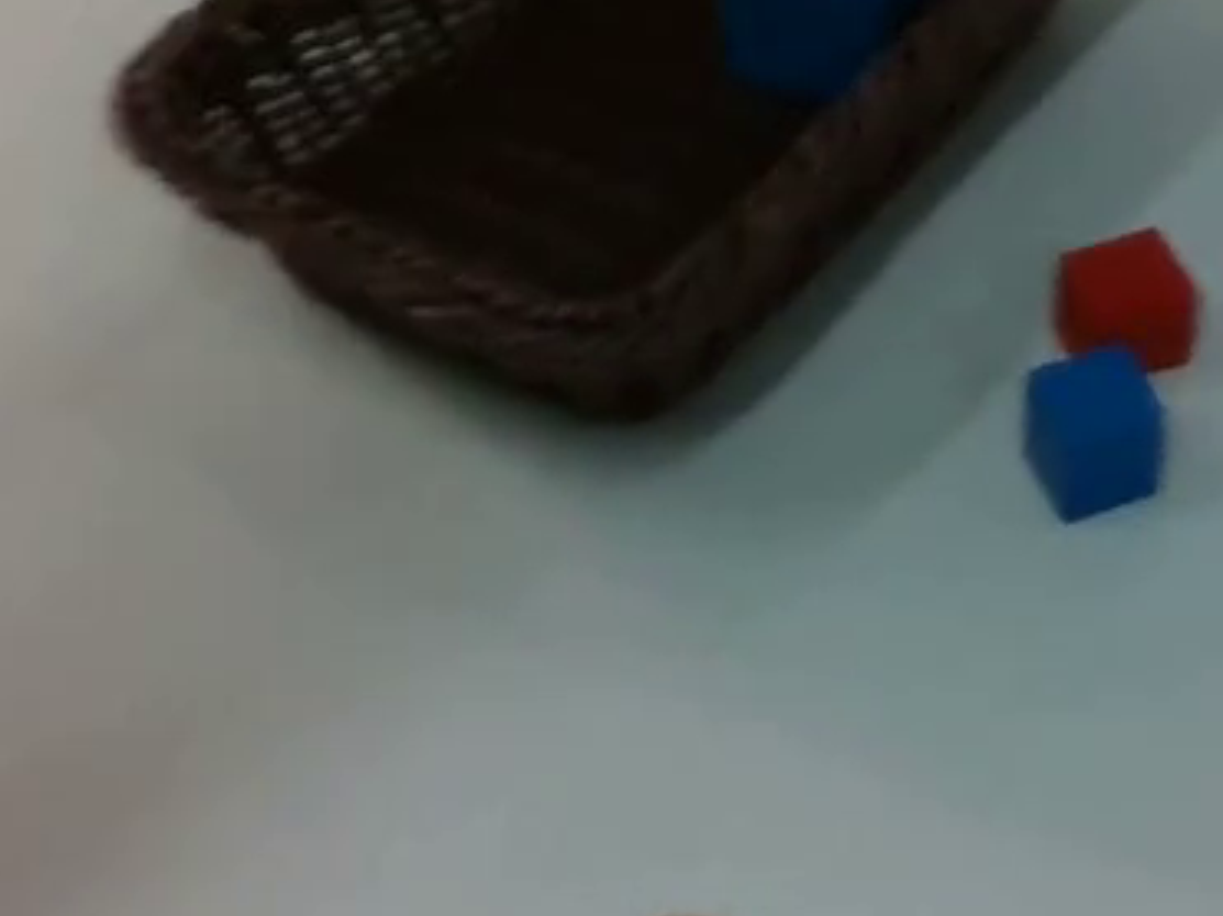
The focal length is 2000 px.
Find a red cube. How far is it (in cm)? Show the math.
Location: (1129, 294)
Opposite edges: (1056, 299), (1198, 299)
Apparent span = 1198 − 1056 = 142 px
Real span ≈ 3.7 cm
Distance = focal length × real span / apparent span = 2000 × 3.7 / 142 = 52.1 cm
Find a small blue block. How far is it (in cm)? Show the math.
Location: (1089, 416)
Opposite edges: (1069, 359), (1118, 506)
Apparent span = √((1118 − 1069)² + (506 − 359)²) = 155 px
Real span ≈ 4.0 cm
Distance = focal length × real span / apparent span = 2000 × 4.0 / 155 = 51.6 cm
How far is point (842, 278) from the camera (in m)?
0.58
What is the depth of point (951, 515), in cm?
51.8
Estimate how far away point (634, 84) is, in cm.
63.4
